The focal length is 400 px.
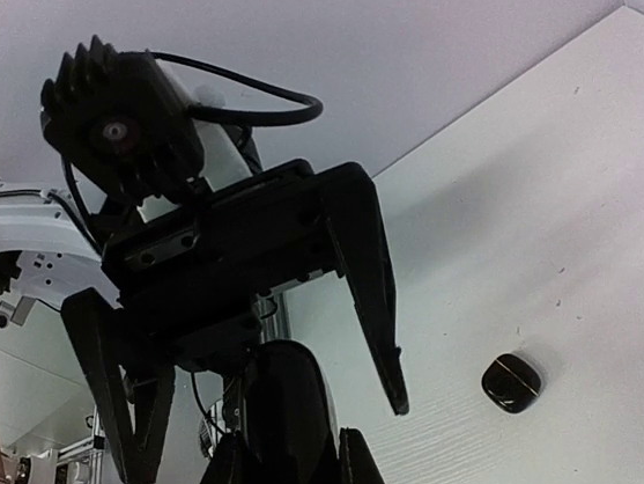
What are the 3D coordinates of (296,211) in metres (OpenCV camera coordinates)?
(-0.010, -0.012, 0.157)

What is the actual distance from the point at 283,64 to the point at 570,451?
509 mm

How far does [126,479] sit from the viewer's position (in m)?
0.107

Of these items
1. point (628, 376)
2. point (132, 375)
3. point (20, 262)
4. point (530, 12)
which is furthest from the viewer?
point (530, 12)

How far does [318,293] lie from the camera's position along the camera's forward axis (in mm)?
552

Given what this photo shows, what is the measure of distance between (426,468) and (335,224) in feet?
1.012

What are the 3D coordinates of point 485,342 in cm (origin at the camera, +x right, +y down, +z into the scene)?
(16.3, 9.8, 36.6)

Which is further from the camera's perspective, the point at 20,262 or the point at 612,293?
the point at 20,262

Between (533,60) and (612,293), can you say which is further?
(533,60)

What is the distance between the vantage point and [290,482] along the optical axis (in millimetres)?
75

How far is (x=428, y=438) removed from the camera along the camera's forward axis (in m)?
0.349

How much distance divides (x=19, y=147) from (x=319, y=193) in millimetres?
539

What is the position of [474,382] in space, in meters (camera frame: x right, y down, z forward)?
(0.150, 0.135, 0.352)

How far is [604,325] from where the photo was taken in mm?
294

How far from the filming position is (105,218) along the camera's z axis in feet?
0.886

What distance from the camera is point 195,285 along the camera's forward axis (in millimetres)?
171

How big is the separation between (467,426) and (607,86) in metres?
0.443

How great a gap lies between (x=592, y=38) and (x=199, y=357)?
0.632m

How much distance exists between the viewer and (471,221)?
0.449 m

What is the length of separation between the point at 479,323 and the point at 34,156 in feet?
2.038

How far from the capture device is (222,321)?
0.583 ft

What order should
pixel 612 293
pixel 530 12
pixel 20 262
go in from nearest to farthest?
pixel 612 293, pixel 20 262, pixel 530 12
